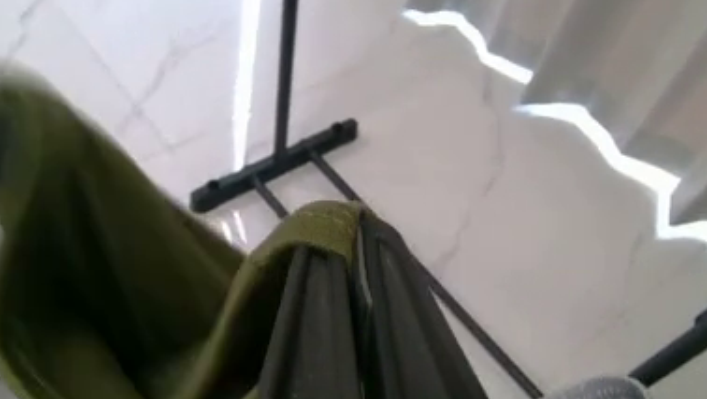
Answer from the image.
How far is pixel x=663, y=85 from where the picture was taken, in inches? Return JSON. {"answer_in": 49.7}
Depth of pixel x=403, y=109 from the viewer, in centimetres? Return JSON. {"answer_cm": 143.4}
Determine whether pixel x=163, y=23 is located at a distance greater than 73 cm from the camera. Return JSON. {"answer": true}
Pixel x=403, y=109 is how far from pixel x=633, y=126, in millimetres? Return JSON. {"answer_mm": 486}
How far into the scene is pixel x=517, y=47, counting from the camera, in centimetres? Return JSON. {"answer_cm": 150.0}
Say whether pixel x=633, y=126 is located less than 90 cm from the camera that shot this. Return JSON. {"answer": false}
